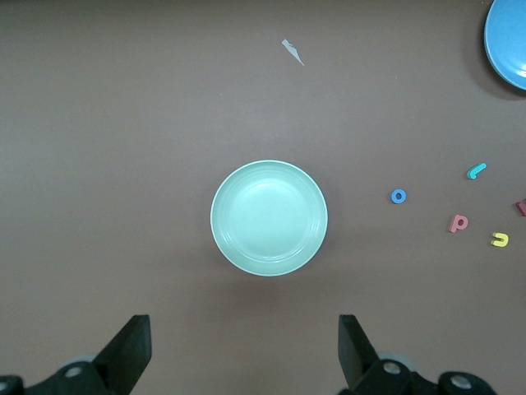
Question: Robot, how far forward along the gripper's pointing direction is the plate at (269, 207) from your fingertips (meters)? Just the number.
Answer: 0.397

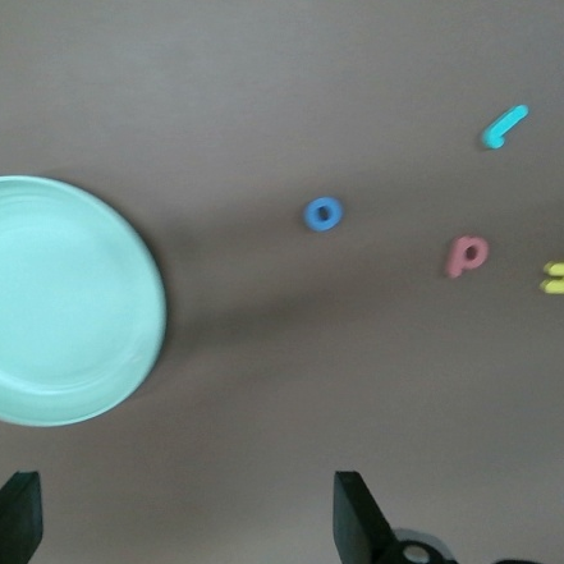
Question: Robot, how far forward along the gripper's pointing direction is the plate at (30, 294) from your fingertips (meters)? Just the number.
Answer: 0.230

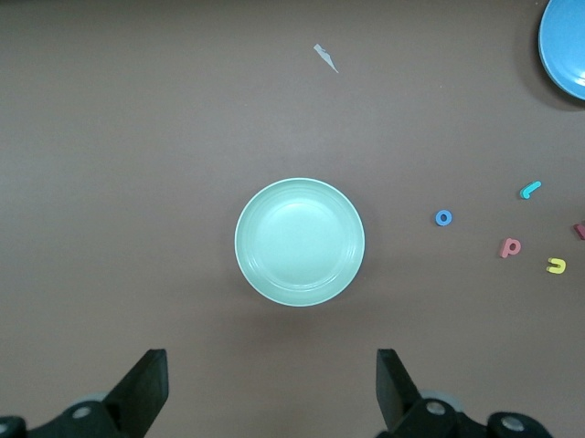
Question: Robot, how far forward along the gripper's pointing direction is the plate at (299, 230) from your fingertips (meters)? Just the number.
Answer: 0.397

